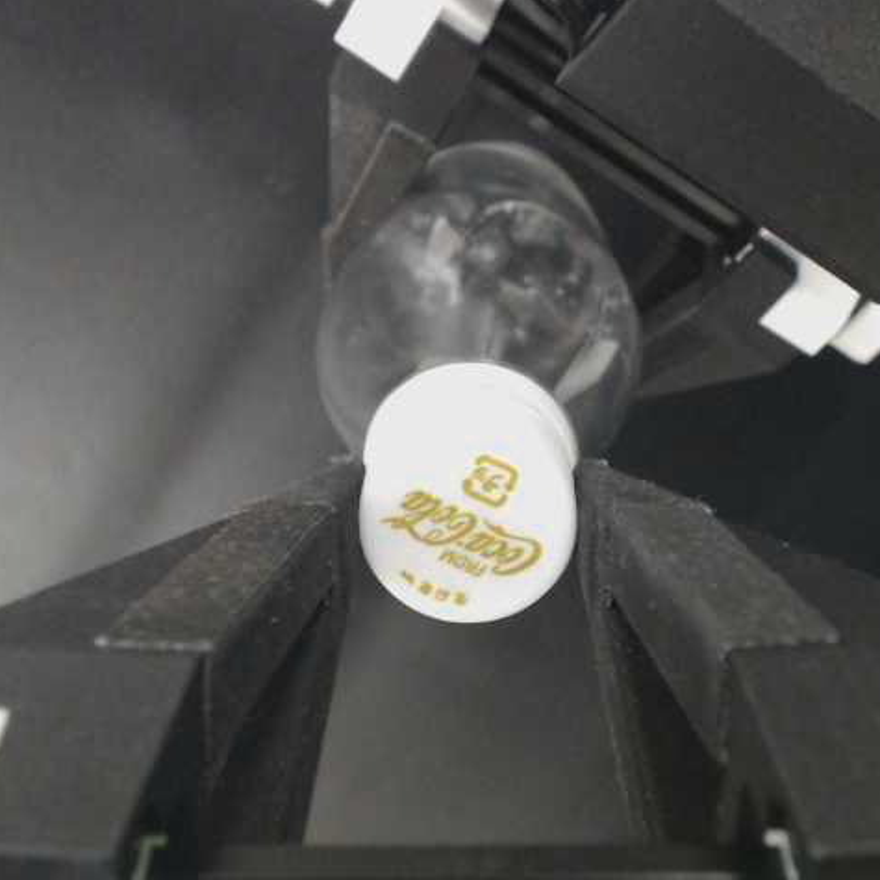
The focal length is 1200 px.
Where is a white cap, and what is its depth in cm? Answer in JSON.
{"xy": [467, 510], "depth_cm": 15.6}
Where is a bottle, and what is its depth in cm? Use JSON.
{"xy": [478, 332], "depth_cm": 21.0}
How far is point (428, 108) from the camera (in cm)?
23.8
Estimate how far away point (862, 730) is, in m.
0.078
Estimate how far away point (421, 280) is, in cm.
21.7
